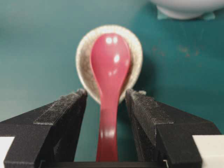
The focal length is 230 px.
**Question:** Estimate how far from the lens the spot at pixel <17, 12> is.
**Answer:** 11.7 inches

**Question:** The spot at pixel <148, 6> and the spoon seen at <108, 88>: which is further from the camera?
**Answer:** the spot at pixel <148, 6>

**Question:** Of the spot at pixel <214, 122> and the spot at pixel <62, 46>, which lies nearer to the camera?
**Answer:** the spot at pixel <214, 122>

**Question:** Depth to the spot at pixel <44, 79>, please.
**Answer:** 9.3 inches

